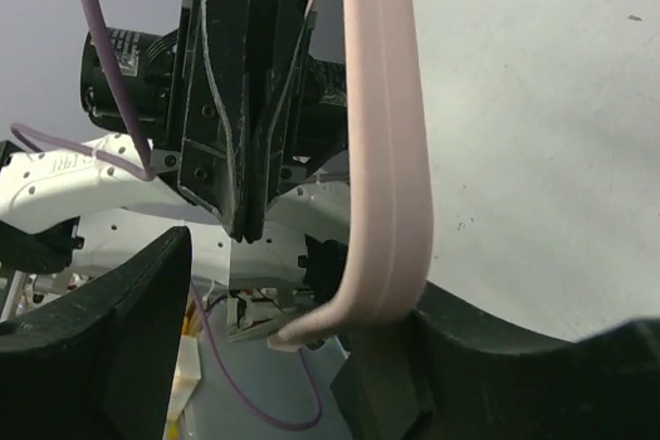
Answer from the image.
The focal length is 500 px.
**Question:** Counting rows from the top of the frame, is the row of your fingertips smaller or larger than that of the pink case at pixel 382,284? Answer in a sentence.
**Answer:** The row number is smaller for the fingertips.

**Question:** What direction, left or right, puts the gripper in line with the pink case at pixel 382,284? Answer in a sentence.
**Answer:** The pink case at pixel 382,284 is positioned to the gripper's right.

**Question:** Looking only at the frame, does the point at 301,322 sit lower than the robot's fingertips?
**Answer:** Yes.

